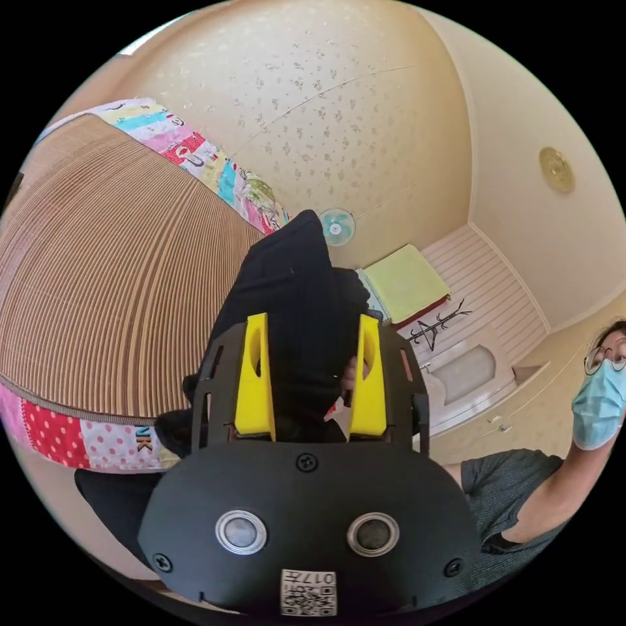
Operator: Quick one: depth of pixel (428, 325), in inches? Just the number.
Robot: 98.8
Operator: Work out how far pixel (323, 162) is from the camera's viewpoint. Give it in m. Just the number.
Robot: 1.307
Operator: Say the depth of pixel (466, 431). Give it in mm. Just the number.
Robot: 1166
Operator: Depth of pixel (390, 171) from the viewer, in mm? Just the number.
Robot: 1516
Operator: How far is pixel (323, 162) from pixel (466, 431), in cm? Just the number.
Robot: 278.2
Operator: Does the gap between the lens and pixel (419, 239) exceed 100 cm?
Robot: yes
